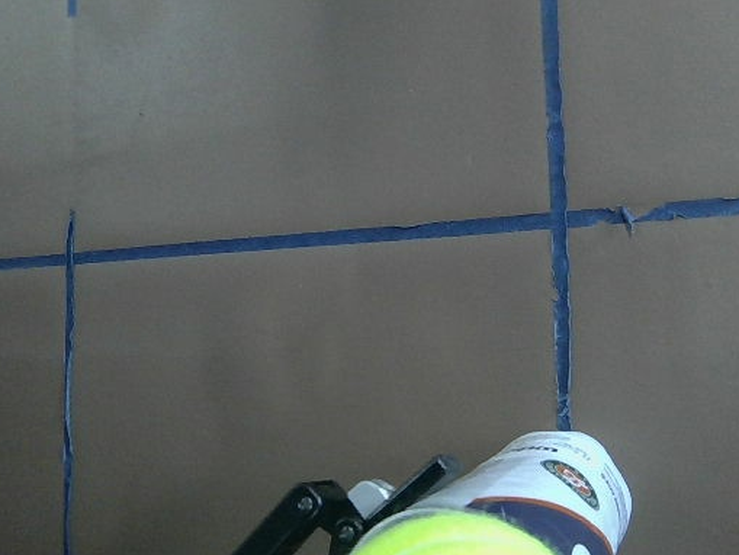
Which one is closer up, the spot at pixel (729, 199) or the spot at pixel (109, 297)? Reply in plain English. It looks like the spot at pixel (729, 199) is nearer.
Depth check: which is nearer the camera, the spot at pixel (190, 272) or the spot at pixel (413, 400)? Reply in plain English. It looks like the spot at pixel (413, 400) is nearer.
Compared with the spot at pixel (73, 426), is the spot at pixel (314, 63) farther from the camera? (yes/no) No.
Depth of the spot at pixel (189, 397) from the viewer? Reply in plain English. Estimated at 50.4 cm.
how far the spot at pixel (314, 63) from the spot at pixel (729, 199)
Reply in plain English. Best guess: 28.2 cm.
